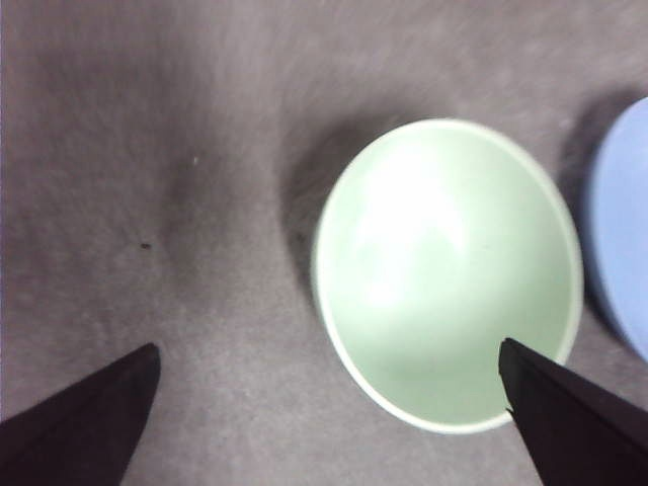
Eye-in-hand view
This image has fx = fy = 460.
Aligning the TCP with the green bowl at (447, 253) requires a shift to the right.
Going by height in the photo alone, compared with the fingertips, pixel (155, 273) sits higher.
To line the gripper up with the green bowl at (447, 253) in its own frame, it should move 7 centimetres right and 3 centimetres down.
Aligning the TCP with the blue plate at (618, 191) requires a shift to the right.
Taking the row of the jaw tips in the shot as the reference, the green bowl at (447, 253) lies above it.
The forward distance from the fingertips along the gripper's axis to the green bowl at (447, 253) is 14 centimetres.
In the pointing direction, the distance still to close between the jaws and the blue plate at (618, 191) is 19 centimetres.
